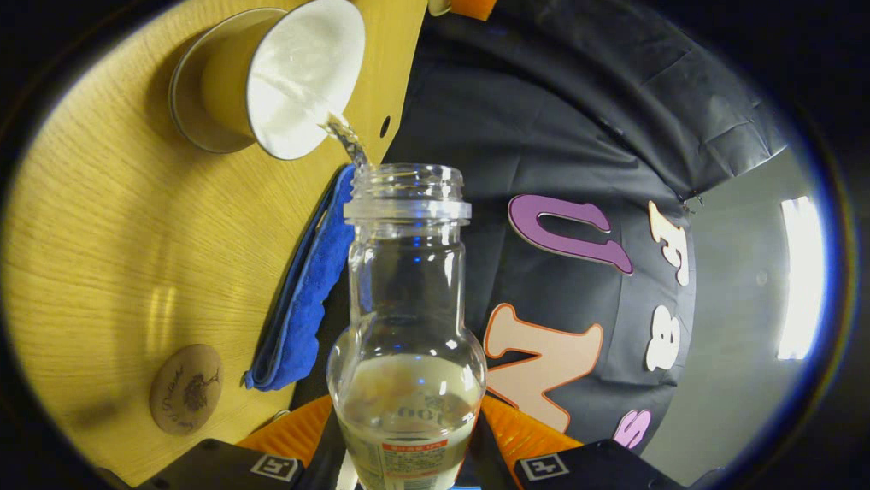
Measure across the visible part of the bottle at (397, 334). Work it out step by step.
True size ≈ 5.0 cm
Endpoints: (341, 334), (473, 334)
Size in the image = 473 - 341 = 132 px
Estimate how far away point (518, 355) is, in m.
0.508
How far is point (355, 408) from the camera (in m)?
0.088
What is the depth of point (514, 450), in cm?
7.9
